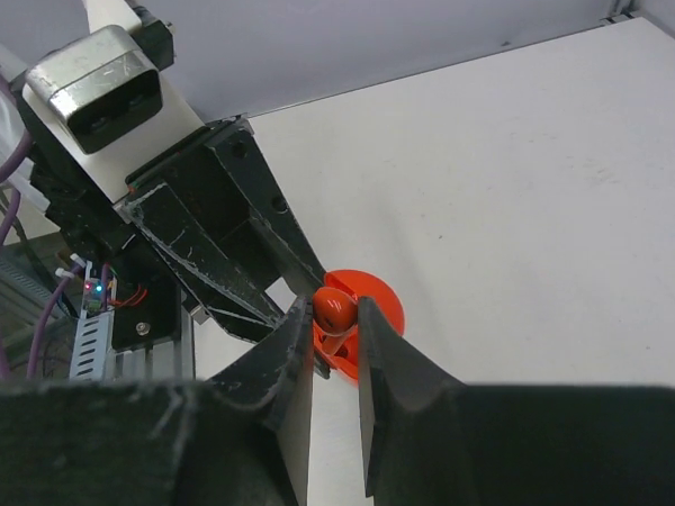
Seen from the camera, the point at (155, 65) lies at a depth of 7.4 inches.
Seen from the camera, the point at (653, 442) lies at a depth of 1.2 inches.
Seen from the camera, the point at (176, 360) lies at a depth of 17.0 inches.
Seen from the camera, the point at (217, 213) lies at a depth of 9.1 inches.
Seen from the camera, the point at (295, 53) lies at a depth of 26.4 inches.
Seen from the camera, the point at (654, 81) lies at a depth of 22.1 inches.
